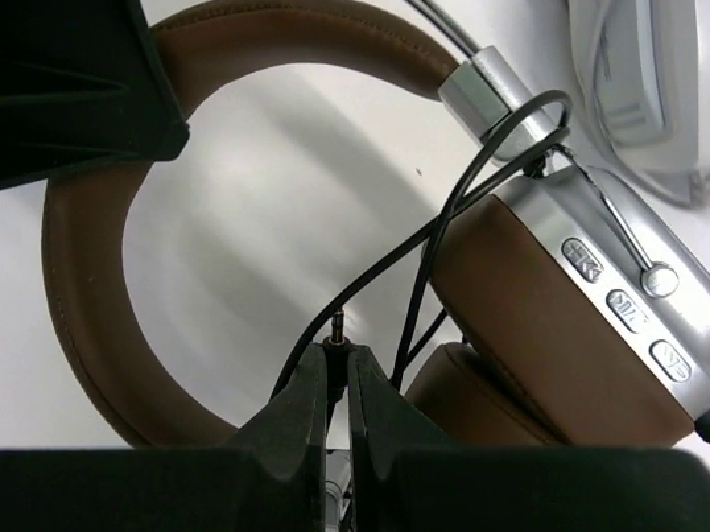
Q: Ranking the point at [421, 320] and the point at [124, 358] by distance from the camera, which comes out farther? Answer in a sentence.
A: My answer is the point at [421, 320].
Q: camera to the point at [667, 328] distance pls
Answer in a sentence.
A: That's 115 mm.
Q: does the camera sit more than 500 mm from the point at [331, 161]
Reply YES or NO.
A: NO
